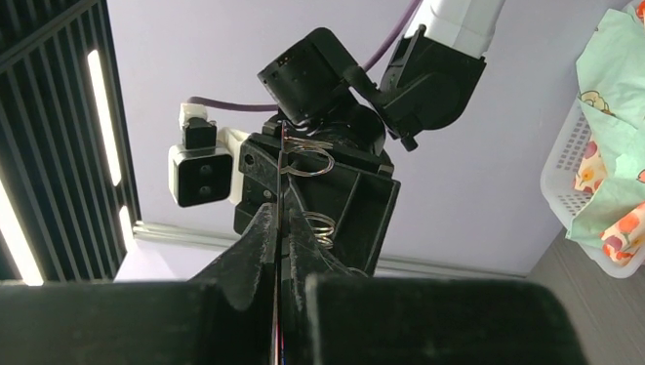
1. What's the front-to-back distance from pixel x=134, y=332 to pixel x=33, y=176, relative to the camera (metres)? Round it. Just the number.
2.3
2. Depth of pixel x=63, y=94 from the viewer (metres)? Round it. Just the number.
2.4
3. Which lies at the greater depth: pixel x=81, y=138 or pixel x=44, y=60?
pixel x=81, y=138
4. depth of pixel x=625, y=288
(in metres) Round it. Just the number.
0.7
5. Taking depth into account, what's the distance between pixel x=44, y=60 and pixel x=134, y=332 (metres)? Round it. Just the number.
2.8
